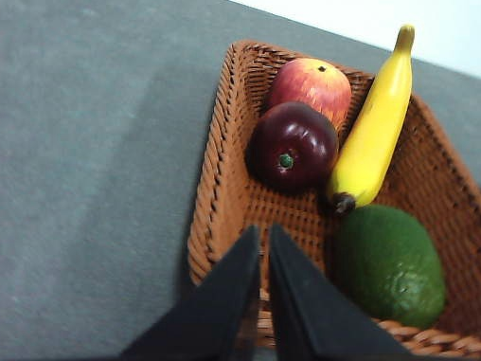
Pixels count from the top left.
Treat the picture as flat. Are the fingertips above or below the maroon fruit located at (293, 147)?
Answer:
below
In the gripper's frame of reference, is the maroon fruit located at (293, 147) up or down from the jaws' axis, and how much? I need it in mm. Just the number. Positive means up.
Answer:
-40
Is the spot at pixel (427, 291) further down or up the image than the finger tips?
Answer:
down
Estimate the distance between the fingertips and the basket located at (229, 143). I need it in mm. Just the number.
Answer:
139
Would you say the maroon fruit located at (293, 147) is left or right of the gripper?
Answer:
right
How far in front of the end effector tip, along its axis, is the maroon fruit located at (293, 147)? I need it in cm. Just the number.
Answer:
16.7
